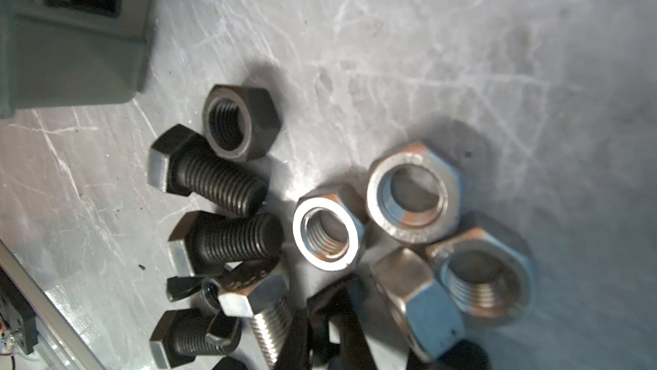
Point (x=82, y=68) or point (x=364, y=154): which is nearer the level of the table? point (x=364, y=154)
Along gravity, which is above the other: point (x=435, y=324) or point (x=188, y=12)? point (x=435, y=324)
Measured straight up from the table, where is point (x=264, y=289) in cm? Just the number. 1.8
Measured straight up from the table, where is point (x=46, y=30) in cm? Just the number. 3.7
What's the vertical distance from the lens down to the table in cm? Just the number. 8.0
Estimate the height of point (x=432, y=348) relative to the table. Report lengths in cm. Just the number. 2.4
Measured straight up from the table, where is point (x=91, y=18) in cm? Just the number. 2.5
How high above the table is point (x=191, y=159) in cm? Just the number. 1.6
